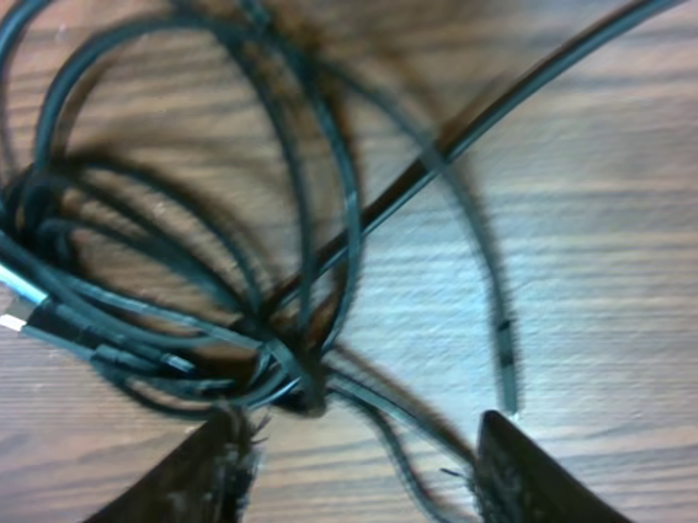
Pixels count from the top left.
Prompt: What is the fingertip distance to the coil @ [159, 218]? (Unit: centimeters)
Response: around 9.4 centimeters

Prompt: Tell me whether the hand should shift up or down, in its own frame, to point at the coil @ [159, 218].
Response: up

